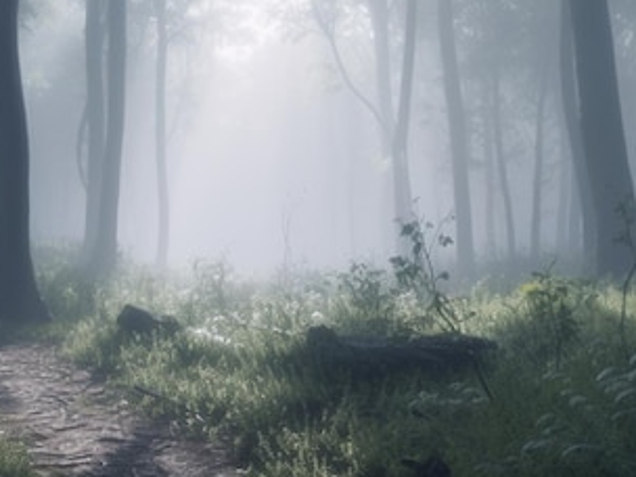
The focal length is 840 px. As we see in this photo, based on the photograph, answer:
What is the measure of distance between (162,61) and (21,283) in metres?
20.0

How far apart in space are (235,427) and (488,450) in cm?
206

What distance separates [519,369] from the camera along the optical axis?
22.6ft

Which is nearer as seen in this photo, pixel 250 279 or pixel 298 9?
pixel 250 279

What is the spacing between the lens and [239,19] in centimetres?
3173

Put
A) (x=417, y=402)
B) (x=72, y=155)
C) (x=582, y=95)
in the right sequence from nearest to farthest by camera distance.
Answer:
(x=417, y=402) < (x=582, y=95) < (x=72, y=155)

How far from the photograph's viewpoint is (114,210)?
65.0 ft

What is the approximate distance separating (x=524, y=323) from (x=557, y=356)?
115 centimetres

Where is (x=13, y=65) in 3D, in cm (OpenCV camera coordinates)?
(-426, -241, 1130)

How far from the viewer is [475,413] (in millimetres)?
5957

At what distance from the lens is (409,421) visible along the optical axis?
5.98 metres

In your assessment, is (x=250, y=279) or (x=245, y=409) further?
(x=250, y=279)

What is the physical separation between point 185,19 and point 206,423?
87.1ft

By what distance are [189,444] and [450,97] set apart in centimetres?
2128

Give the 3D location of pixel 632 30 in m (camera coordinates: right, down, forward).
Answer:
(11.54, -7.71, 31.77)

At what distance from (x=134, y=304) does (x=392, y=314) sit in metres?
3.81

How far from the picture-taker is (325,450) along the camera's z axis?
578 centimetres

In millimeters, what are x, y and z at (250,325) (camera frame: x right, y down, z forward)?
(-757, 947, 9284)

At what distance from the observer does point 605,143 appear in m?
13.4

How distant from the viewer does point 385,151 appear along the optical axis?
118 ft

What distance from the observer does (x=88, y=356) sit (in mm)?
9240

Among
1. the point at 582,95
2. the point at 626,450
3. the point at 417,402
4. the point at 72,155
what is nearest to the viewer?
the point at 626,450

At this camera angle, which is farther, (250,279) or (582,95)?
(250,279)
